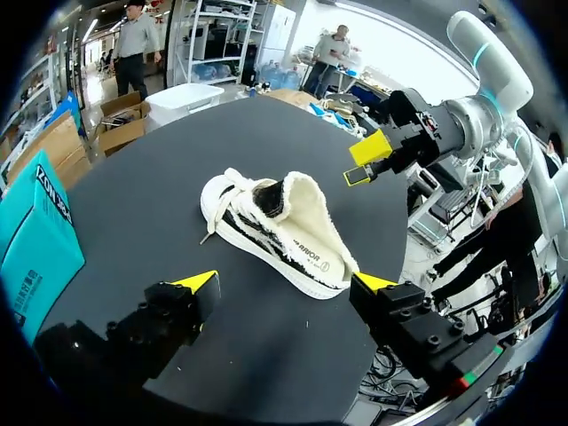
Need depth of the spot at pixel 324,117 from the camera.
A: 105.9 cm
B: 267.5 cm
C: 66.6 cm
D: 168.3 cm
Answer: A: 105.9 cm
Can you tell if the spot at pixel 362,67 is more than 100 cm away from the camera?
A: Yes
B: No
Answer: A: Yes
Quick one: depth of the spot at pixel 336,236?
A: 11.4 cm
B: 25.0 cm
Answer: B: 25.0 cm
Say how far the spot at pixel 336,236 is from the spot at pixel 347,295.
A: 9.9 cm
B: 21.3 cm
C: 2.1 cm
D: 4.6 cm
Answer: A: 9.9 cm
